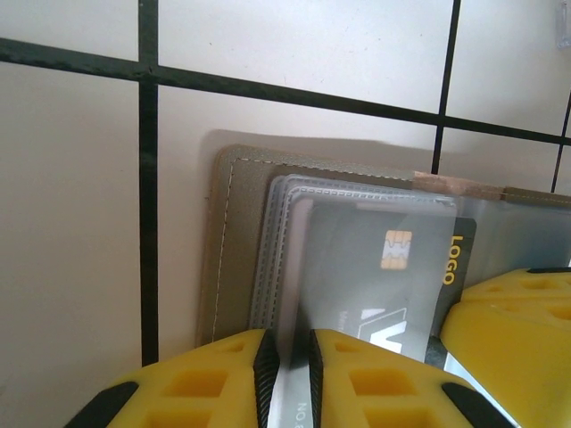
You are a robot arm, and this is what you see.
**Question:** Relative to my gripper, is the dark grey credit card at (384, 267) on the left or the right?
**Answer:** Right

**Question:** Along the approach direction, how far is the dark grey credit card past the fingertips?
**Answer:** About 0.7 inches

